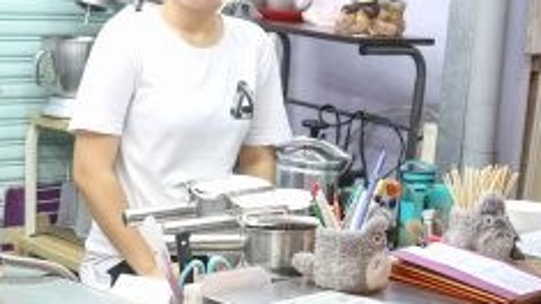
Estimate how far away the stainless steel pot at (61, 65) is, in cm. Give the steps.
Edge pixels: (64, 34), (64, 96)
Real size: about 29.7 cm
Size in pixels = 96 - 34 = 62 px
Focal length: about 1100 px
Distance = focal length * real size / size in pixels = 1100 * 29.7 / 62 = 526.9 cm
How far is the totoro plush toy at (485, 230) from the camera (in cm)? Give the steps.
Edge pixels: (444, 235), (517, 235)
Real size: about 15.5 cm
Size in pixels = 517 - 444 = 73 px
Distance = focal length * real size / size in pixels = 1100 * 15.5 / 73 = 233.6 cm
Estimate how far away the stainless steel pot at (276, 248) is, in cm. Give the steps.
Edge pixels: (244, 245), (314, 245)
Real size: about 14.1 cm
Size in pixels = 314 - 244 = 70 px
Distance = focal length * real size / size in pixels = 1100 * 14.1 / 70 = 221.6 cm
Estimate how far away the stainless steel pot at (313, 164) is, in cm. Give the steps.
Edge pixels: (276, 163), (350, 163)
Real size: about 20.3 cm
Size in pixels = 350 - 276 = 74 px
Distance = focal length * real size / size in pixels = 1100 * 20.3 / 74 = 301.8 cm
